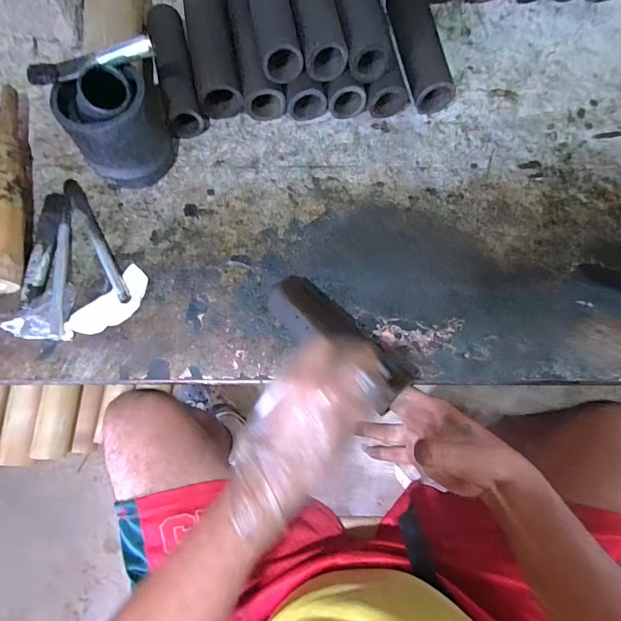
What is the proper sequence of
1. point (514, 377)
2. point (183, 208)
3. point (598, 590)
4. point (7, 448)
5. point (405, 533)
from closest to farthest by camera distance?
point (598, 590) < point (405, 533) < point (514, 377) < point (183, 208) < point (7, 448)

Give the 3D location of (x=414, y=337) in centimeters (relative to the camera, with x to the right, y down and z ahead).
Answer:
(12.6, 3.4, 46.4)

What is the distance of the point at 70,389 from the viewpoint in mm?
835

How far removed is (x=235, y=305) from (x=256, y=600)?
1.082ft

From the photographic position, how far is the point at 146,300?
464 mm

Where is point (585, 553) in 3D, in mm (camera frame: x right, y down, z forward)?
(218, 193, 292)

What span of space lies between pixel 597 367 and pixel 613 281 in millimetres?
113

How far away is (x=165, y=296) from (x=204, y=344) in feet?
0.260

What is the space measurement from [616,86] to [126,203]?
69.6cm

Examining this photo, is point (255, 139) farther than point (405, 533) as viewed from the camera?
Yes

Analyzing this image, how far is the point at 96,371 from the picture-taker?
0.439 m

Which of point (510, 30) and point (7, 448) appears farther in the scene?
point (7, 448)

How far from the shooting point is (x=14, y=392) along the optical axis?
2.682 ft

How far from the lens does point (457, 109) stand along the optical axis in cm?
55.9

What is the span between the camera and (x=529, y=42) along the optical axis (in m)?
0.590

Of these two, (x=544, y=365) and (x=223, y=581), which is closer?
(x=223, y=581)

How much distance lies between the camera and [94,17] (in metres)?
0.499

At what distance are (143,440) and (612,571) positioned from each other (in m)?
0.460

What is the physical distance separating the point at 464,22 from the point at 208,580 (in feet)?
2.523

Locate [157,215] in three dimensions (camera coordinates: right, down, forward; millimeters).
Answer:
(-198, -122, 501)

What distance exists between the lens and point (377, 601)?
1.043ft

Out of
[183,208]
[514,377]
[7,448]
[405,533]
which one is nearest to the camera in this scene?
[405,533]

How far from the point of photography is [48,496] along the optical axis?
2.894 feet
